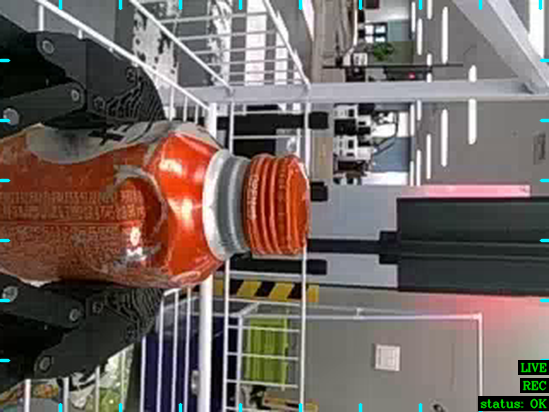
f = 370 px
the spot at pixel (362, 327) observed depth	1.93m
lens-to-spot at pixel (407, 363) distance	1.86m
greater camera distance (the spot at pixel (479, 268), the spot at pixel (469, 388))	the spot at pixel (469, 388)
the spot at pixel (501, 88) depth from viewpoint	0.31m
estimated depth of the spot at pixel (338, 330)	1.96m
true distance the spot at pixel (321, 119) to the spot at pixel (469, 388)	1.50m
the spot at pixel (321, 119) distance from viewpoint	1.53m
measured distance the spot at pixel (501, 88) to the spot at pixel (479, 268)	1.05m
